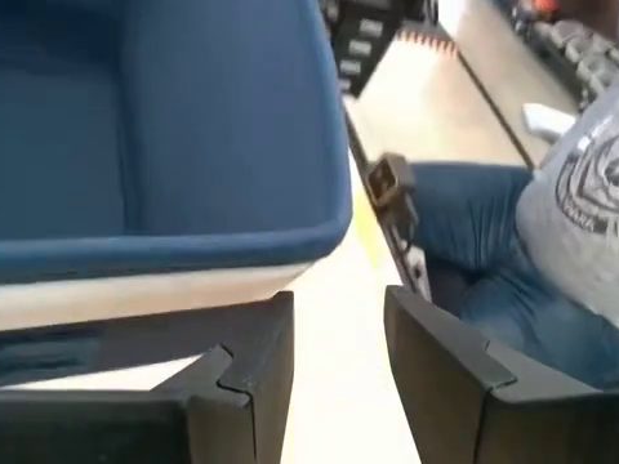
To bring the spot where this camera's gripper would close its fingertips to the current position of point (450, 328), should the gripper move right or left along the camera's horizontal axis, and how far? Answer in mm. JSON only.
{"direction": "right", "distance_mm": 20}

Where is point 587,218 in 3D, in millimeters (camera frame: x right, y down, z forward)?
(454, -22, 691)

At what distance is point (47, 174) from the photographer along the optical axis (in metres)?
0.349

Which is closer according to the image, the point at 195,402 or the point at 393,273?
the point at 195,402

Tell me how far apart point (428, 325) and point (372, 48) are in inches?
32.27

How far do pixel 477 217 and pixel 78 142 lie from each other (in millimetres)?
787

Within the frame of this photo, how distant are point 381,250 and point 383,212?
4.3 centimetres

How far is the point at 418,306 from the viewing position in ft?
0.301

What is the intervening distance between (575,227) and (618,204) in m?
0.076

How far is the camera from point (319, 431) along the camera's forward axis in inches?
12.68

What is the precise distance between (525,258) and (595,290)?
136 mm

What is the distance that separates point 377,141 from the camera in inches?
79.33

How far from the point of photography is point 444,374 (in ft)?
0.236

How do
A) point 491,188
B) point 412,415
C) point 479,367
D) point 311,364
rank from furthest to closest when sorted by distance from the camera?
1. point 491,188
2. point 311,364
3. point 412,415
4. point 479,367

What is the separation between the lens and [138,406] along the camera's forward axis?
0.033 metres

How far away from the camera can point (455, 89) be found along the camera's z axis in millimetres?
2671

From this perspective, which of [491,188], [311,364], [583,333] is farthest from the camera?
[491,188]

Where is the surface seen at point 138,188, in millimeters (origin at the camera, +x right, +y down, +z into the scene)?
(-155, -39, 374)

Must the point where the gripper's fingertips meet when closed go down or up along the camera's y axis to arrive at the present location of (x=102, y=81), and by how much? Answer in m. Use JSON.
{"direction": "up", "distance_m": 0.177}

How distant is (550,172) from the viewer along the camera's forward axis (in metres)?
0.777

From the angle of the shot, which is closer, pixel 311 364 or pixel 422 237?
pixel 311 364

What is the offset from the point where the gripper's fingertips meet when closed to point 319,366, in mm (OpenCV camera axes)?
(1, 94, 244)

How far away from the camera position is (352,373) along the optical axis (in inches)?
14.30

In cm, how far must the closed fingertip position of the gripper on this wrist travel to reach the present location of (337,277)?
30.9

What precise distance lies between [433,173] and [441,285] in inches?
10.02

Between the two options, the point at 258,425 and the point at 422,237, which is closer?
the point at 258,425

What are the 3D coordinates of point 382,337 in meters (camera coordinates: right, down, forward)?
(0.069, 0.100, 0.399)
